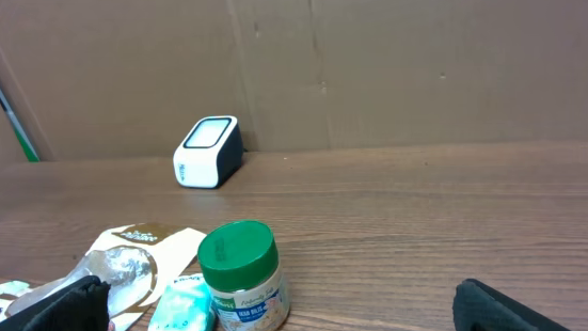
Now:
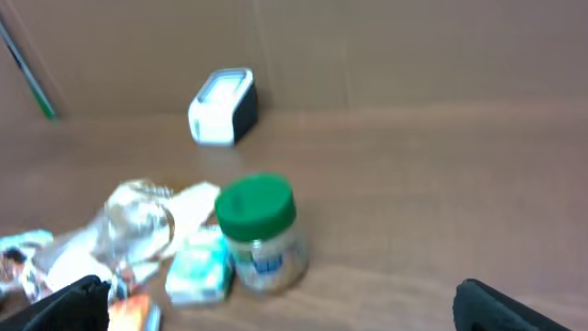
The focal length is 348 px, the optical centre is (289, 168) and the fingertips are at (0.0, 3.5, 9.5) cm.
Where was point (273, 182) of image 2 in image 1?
[256, 226]
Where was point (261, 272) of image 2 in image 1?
[244, 320]
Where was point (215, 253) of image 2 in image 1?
[197, 301]
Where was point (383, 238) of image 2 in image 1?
[366, 281]
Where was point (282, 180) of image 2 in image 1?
[265, 225]
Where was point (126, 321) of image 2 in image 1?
out of view
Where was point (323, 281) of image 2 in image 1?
[306, 327]
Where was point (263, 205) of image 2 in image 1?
[246, 249]
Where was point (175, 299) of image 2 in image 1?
out of view
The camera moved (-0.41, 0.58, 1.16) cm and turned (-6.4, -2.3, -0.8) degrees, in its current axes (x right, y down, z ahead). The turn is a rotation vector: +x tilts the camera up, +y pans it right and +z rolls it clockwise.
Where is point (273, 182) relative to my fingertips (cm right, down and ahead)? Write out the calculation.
In image 1: (256, 226)
Lens distortion: small
Without the rotation = (256, 226) rotated by (6.4, 2.3, 0.8) degrees = (270, 186)
Disparity in y = 186 − 182 = 4 px, too small to triangulate
Estimated depth ≈ 29.8 cm
Right of the camera = (x − centre x) × depth / focal length = (273 − 289) × 29.8 / 348 = -1.4 cm
Down from the camera = (y − centre y) × depth / focal length = (182 − 168) × 29.8 / 348 = 1.2 cm
From the fingertips = (right, down, depth) − fingertips = (-1.4, 1.2, 29.8) − (0.0, 3.5, 9.5) = (-1.4, -2.3, 20.3) cm
Between the fingers? no
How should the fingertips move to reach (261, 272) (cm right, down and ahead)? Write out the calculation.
In image 1: (244, 320)
Lens distortion: small
Without the rotation = (244, 320) rotated by (6.4, 2.3, 0.8) degrees = (258, 275)
Disparity in x = 258 − 261 = -3 px, too small to triangulate
Estimated depth ≈ 28.6 cm
Right of the camera = (x − centre x) × depth / focal length = (261 − 289) × 28.6 / 348 = -2.3 cm
Down from the camera = (y − centre y) × depth / focal length = (272 − 168) × 28.6 / 348 = 8.5 cm
From the fingertips = (right, down, depth) − fingertips = (-2.3, 8.5, 28.6) − (0.0, 3.5, 9.5) = (-2.3, 5.0, 19.1) cm
Between the fingers? no
